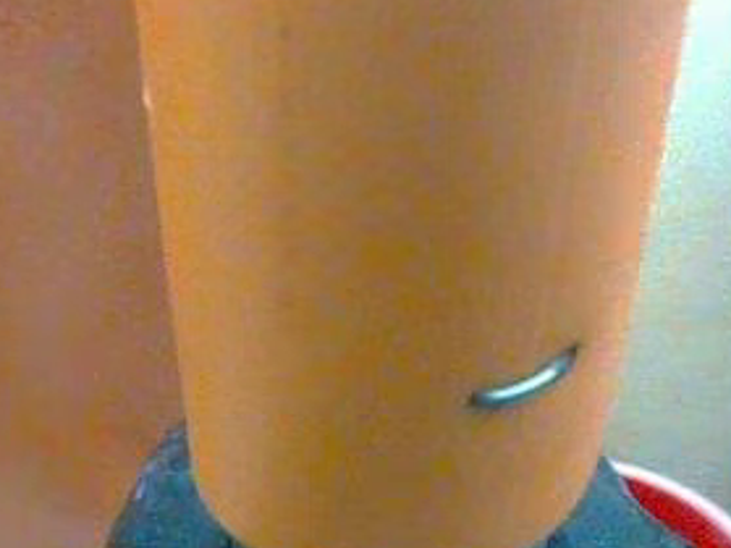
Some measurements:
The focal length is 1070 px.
Distance of pixel column 459, row 381 from the lens?
2.2 in
what is distance of pixel column 226, row 502 to the camera
2.4 in
Depth reading at pixel column 365, row 523?
2.2 in
Can you measure pixel column 19, row 32 to pixel column 216, row 544?
19.5 in
For this image, determine the depth of pixel column 522, row 121.
2.1 in
